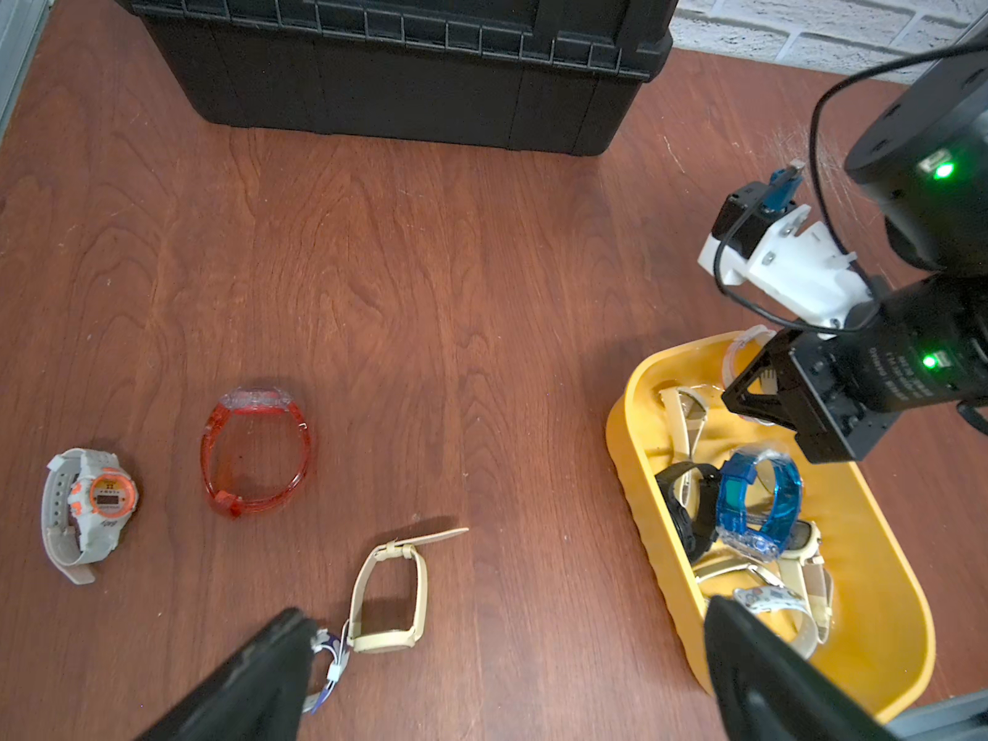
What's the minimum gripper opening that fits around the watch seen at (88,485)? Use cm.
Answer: Somewhere near 4.9 centimetres.
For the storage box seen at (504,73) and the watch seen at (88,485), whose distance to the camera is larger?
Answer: The storage box lies farther out.
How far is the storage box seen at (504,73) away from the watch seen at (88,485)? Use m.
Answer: The distance is about 0.393 metres.
